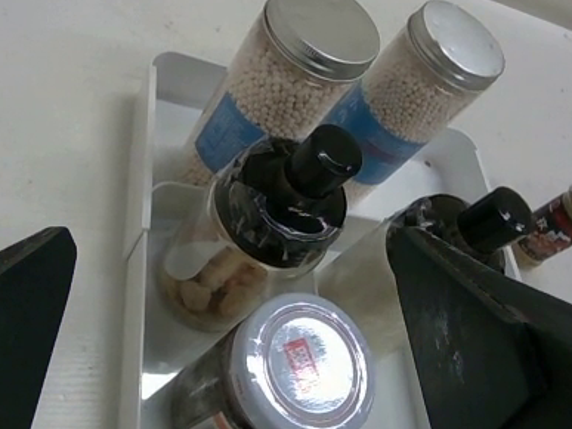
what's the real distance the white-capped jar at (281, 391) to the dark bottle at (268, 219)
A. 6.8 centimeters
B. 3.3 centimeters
A

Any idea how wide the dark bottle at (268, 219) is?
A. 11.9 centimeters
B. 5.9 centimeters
B

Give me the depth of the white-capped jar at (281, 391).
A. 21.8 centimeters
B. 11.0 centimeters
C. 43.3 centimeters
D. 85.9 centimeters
A

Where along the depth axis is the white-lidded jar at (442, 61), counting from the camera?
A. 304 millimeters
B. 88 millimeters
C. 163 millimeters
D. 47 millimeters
A

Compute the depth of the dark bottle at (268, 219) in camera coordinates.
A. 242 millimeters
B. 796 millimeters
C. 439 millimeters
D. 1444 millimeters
A

